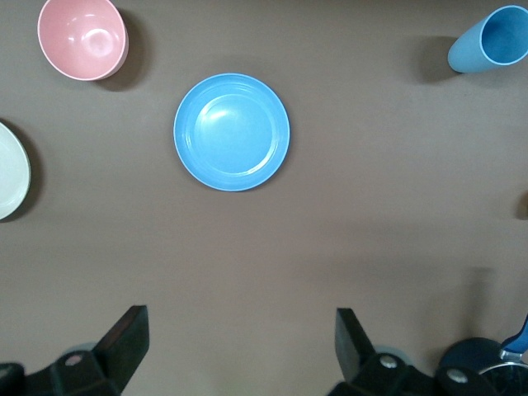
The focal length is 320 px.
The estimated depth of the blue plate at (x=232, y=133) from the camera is fifty-six centimetres.
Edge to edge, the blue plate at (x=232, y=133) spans twenty centimetres.
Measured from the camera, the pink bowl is fifty-three centimetres away.
